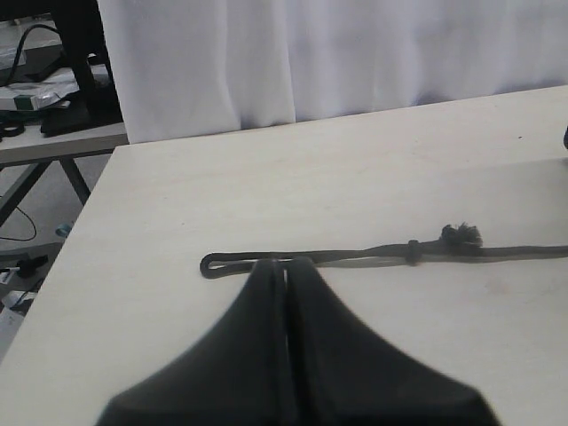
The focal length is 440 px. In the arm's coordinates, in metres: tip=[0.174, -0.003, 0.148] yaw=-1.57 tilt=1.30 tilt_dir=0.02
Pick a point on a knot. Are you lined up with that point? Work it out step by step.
Knot: at (413, 251)
Going straight down, the gripper lands: below the picture
Error right in the picture ~ 0.106 m
Error up in the picture ~ 0.213 m
Picture right, in the arm's axes = (cos(yaw), sin(yaw)) = (cos(-1.57), sin(-1.57)) = (0.001, -1.000)
Picture up, in the arm's axes = (-sin(yaw), cos(yaw)) = (1.000, 0.001)
Move = error right * picture right + error up * picture up = 0.106 * (0.001, -1.000) + 0.213 * (1.000, 0.001) = (0.213, -0.106) m
Target = tip + move = (0.174, -0.003) + (0.213, -0.106) = (0.387, -0.109) m
Length of the move = sqrt(0.213**2 + (-0.106)**2) = 0.238 m
Lined up (within 0.02 m)? 0.238 >= 0.02, so no
